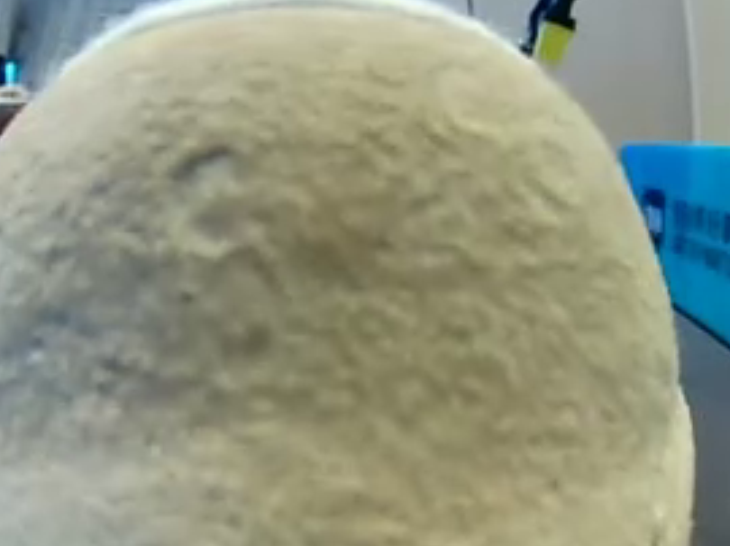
### What's the distance to the surface at (14, 187) from the camera position? In cm, please.
4.7

### What's the distance to the surface at (112, 268) from the camera position? In cm, please.
4.3

### What's the distance to the surface at (342, 25) from the camera position? In cm, please.
4.9

### What's the distance to the surface at (696, 323) from the camera position? In cm, please.
39.9

### What's the distance to the surface at (679, 12) from the camera position? In cm, please.
144.7

